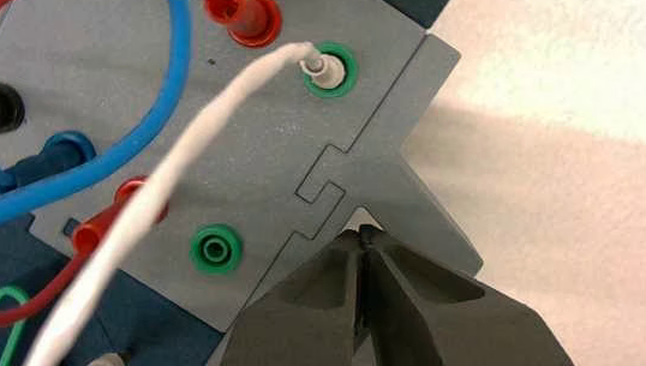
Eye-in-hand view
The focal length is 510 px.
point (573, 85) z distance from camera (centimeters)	20.6
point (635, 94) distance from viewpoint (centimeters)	20.5
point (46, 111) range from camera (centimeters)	13.8
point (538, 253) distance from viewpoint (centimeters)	22.5
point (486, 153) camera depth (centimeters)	21.5
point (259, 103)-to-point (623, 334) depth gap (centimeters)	9.7
